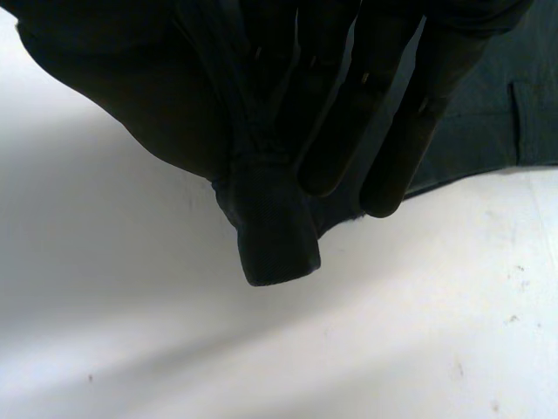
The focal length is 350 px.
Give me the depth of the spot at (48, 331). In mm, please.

183 mm

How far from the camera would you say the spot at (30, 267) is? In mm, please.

182 mm

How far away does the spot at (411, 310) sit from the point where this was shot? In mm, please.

202 mm

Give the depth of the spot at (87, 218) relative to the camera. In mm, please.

187 mm

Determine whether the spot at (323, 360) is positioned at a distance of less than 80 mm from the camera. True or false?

false

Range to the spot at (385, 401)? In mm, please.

203 mm

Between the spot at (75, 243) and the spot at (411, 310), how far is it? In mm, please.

194 mm

